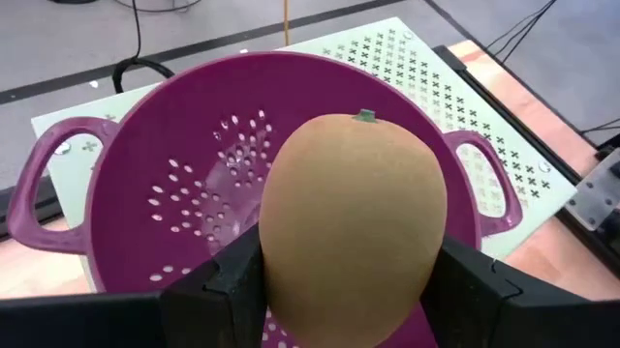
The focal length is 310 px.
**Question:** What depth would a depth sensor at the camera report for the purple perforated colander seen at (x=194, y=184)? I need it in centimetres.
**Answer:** 15.6 cm

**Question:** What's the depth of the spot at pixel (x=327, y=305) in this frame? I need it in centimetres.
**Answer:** 8.0 cm

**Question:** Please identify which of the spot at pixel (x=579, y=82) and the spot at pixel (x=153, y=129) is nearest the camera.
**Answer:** the spot at pixel (x=153, y=129)

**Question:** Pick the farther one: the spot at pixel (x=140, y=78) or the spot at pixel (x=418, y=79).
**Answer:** the spot at pixel (x=140, y=78)

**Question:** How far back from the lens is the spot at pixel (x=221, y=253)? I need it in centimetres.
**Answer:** 7.9 cm

